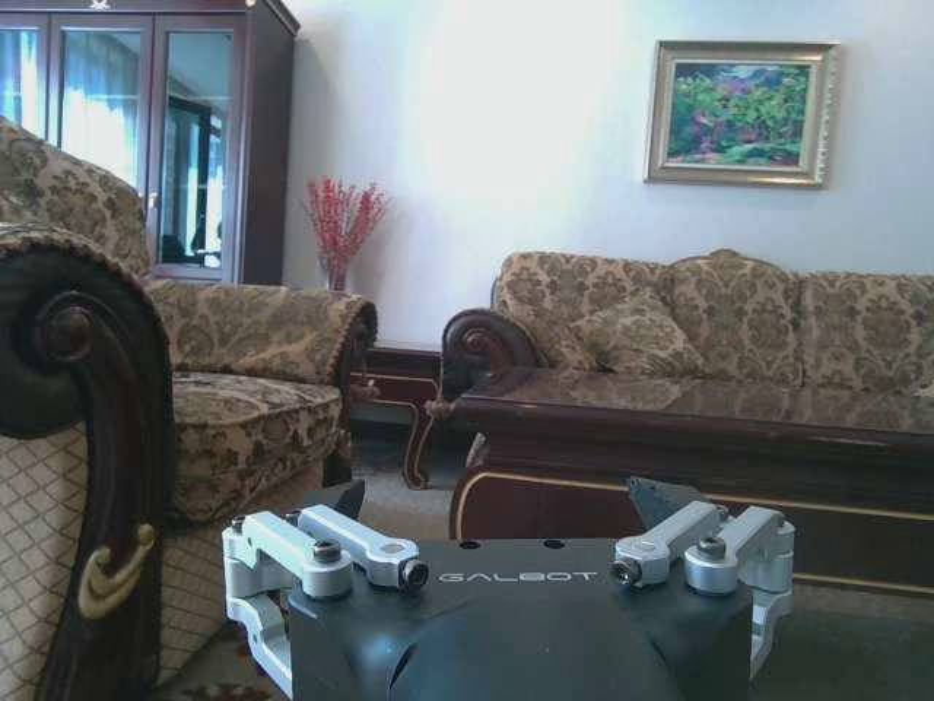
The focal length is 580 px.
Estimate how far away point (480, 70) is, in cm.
279.3
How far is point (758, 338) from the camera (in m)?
2.361
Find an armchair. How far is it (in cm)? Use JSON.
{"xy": [167, 405], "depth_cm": 76.8}
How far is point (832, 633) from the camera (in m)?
1.216
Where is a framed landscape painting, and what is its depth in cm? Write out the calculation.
Location: (740, 108)
Edges: (653, 109), (831, 115)
Size in the image = sqrt((831 - 653)^2 + (115 - 109)^2) = 178 px
Physical size ≈ 78.5 cm
Depth = focal length * physical size / size in the image = 580 * 78.5 / 178 = 255.8 cm
